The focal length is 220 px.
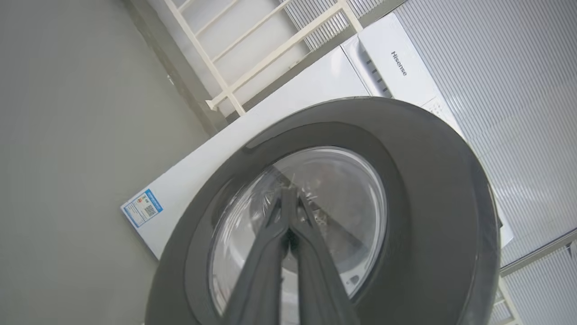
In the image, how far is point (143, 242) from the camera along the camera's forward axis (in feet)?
1.993

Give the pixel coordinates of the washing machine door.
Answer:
(428,189)

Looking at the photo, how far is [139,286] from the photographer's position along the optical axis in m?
0.545

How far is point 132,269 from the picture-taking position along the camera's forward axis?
1.801 feet

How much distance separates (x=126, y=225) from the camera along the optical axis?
1.926 ft

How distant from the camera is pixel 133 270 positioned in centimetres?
55.0
